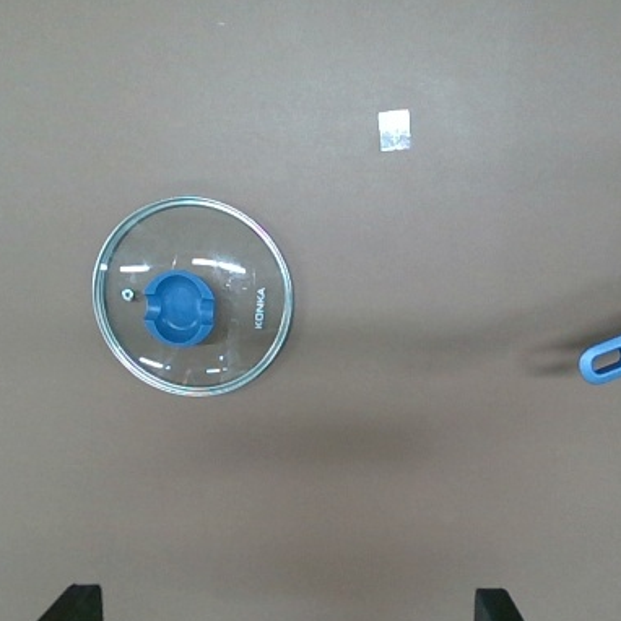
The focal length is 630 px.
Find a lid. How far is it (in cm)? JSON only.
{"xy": [191, 282], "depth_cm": 48.8}
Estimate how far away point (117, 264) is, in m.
0.531
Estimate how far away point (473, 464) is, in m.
0.574
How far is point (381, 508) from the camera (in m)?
0.585
